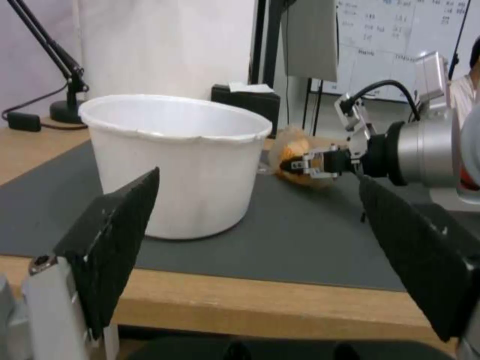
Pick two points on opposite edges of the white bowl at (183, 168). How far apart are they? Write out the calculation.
True span ≈ 17.7 cm
Edges: (96, 160), (255, 176)
Apparent span = sqrt((255 - 96)^2 + (176 - 160)^2) = 160 px
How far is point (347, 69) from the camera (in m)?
2.727
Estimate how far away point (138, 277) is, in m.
0.224
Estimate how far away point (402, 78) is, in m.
2.741
